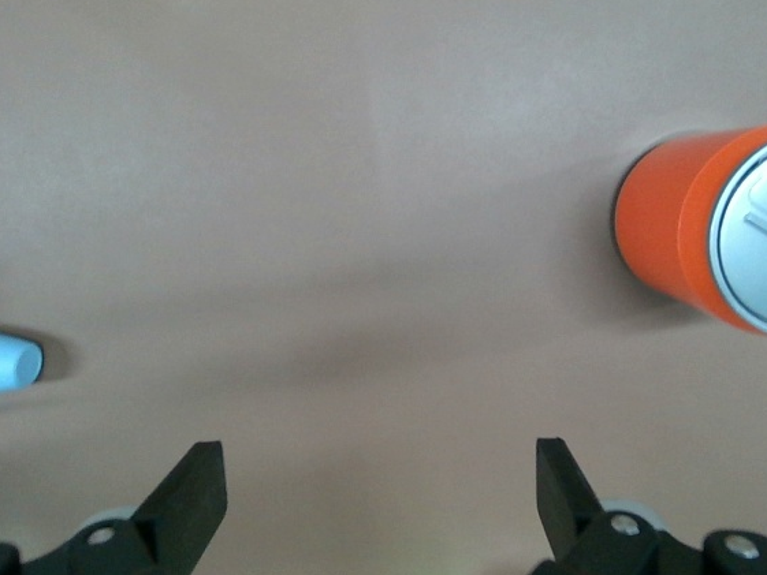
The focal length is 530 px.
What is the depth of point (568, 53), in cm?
58.3
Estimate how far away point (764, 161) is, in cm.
39.8
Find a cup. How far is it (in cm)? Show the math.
Location: (3, 362)
Edges: (10, 333), (10, 391)
Apparent size = 391 - 333 = 58 px
True size: about 6.9 cm
Distance = focal length * true size / apparent size = 530 * 6.9 / 58 = 63.1 cm
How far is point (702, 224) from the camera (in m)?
0.421
